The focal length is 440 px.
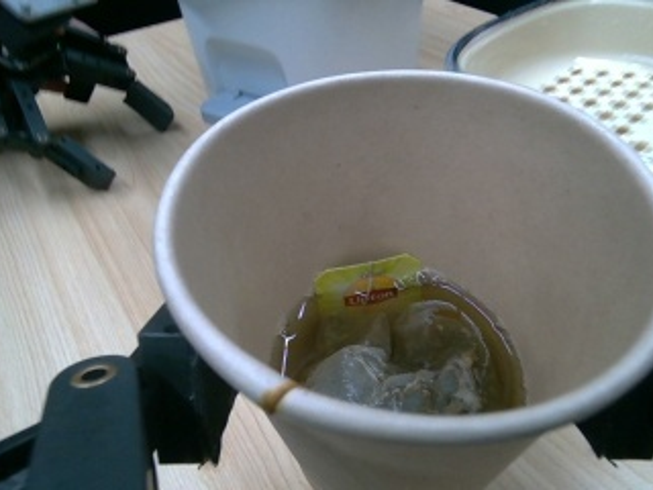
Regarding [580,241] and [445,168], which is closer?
[580,241]

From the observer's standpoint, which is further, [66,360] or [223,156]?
[66,360]

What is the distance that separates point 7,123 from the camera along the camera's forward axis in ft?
0.969

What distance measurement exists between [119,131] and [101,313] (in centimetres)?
20.2

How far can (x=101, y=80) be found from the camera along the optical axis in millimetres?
350

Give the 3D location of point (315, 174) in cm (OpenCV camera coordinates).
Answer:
(-0.2, -1.7, 10.5)

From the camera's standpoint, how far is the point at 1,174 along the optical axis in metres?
0.352

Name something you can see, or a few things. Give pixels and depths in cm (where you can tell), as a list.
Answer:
- wet tea bag (396, 344)
- paper cup (421, 276): 13.5 cm

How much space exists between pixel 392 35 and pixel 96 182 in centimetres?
23.5

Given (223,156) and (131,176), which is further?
(131,176)

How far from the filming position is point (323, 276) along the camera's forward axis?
13.1 centimetres

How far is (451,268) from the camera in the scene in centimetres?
13.2

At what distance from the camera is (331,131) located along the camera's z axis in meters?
0.099

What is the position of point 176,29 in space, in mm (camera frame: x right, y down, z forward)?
(-185, -266, 555)

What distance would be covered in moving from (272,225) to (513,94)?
0.189ft

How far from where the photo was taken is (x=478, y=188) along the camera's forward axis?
10.6 cm

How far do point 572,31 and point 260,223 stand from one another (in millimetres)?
185

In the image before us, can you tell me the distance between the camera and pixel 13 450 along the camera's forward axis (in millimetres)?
63
